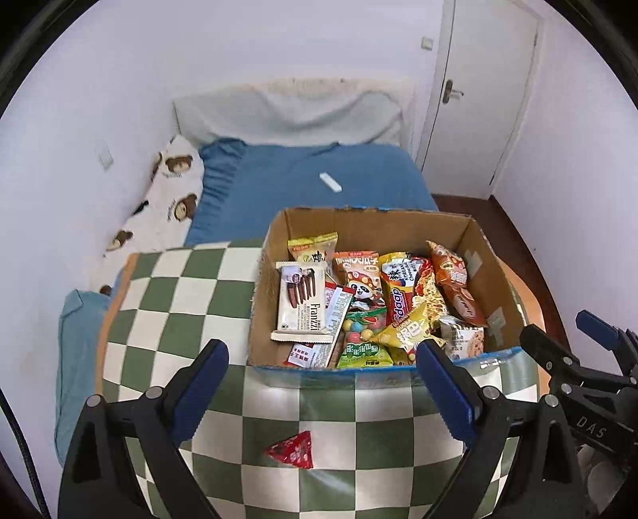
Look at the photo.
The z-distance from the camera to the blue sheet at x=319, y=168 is 1269 mm.
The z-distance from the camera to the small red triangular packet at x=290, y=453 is 241 mm.
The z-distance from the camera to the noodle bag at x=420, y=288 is 364 mm.
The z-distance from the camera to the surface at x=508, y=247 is 1517 mm.
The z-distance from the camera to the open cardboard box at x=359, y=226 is 389 mm.
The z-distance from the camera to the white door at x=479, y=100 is 1172 mm.
